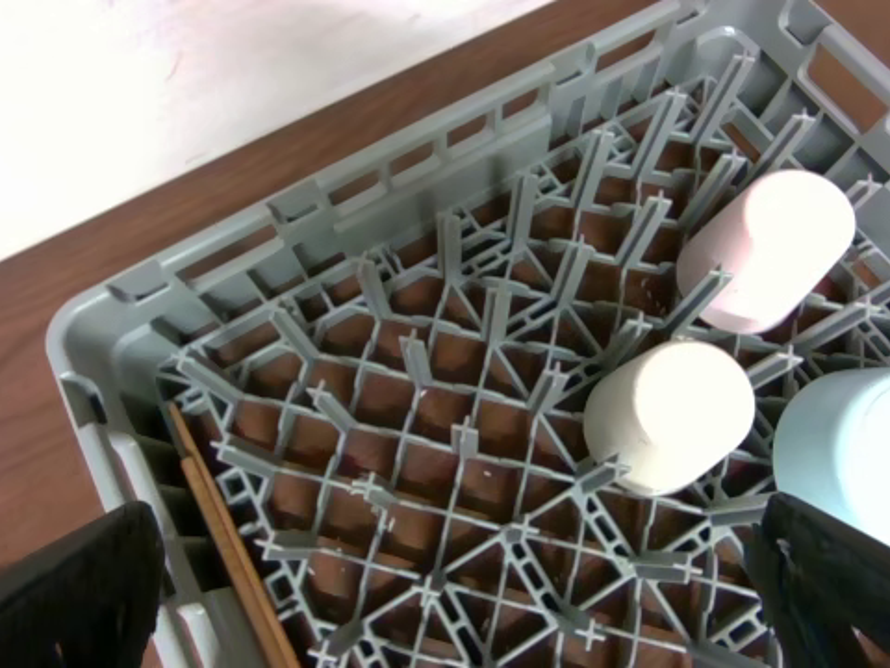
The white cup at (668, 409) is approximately 7.7 centimetres in width.
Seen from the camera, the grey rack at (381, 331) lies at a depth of 39.9 centimetres.
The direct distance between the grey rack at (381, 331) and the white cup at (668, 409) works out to 19.3 centimetres.
